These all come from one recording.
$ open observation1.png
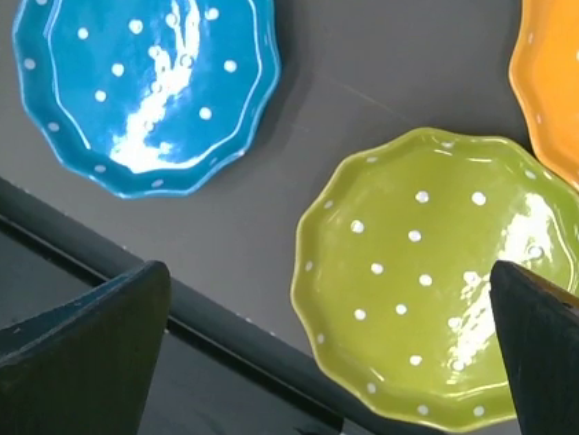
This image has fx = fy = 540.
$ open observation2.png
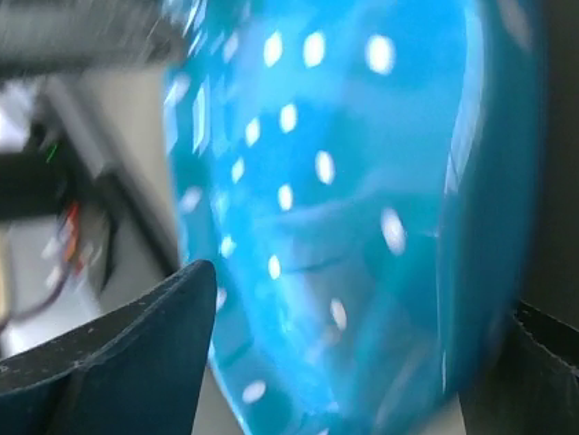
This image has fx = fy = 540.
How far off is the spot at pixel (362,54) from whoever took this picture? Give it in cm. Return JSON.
{"value_cm": 14.2}
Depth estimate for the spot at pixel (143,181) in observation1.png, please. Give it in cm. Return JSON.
{"value_cm": 38.9}
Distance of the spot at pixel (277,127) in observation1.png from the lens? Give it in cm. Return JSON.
{"value_cm": 36.9}
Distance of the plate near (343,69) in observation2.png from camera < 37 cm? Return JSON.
{"value": true}
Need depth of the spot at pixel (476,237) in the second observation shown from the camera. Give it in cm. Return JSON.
{"value_cm": 8.8}
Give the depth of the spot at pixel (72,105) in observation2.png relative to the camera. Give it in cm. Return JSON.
{"value_cm": 41.7}
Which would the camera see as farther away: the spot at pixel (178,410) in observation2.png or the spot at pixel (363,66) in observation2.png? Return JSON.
{"value": "spot at pixel (363,66) in observation2.png"}
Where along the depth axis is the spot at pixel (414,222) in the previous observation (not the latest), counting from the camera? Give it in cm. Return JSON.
{"value_cm": 34.1}
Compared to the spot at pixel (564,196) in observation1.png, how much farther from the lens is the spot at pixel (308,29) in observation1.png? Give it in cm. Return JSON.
{"value_cm": 5.0}
